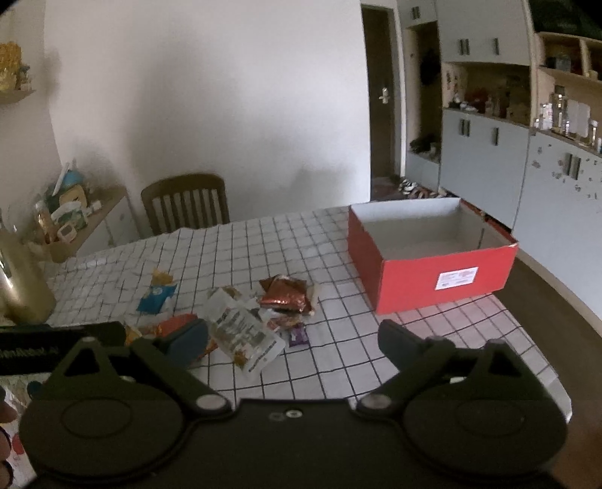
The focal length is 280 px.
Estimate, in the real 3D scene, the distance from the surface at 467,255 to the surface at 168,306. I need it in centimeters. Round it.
51cm.
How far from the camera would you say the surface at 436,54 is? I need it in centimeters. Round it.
216cm.
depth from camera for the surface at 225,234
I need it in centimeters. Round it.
74cm.
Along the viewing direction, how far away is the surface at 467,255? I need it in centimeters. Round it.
39cm.
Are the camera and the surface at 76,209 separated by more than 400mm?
Yes.
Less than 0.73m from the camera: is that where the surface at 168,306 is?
Yes.
